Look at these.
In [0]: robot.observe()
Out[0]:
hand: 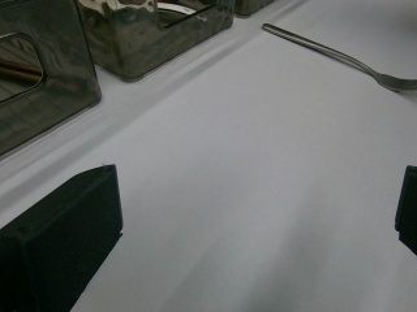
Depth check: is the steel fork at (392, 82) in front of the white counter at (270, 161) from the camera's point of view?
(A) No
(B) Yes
A
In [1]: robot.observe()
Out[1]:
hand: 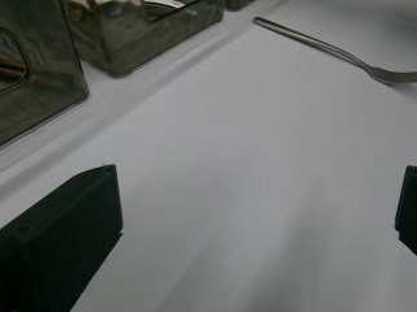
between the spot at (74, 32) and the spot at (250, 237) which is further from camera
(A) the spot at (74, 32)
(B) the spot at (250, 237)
A
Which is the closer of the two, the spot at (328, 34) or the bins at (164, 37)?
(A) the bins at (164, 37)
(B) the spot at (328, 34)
A
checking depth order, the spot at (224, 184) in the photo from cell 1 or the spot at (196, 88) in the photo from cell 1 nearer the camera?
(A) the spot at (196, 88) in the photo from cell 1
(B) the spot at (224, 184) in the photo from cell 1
B
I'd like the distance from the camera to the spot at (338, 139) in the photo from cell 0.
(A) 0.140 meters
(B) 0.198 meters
B
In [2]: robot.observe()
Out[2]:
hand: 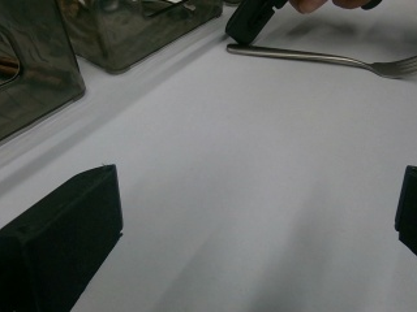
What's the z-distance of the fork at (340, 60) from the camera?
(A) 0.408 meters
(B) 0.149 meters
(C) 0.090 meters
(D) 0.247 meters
D
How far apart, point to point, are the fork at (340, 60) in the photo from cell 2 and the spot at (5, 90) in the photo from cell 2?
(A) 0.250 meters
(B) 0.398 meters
A
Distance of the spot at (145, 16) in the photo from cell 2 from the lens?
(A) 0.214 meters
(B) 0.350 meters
A
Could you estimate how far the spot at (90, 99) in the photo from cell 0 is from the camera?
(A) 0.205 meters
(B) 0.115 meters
A
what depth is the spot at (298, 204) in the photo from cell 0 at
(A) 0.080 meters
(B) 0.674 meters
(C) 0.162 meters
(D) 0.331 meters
C
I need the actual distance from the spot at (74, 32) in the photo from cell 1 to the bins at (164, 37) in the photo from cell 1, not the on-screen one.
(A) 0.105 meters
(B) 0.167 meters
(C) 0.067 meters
C
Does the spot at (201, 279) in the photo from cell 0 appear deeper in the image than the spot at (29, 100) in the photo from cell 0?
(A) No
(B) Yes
A
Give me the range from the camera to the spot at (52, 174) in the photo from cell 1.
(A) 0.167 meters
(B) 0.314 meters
A
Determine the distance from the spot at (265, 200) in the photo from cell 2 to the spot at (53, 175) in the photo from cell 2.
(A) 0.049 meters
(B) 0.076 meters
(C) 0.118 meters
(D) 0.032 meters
C
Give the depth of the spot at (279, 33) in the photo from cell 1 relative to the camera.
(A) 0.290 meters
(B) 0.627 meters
A
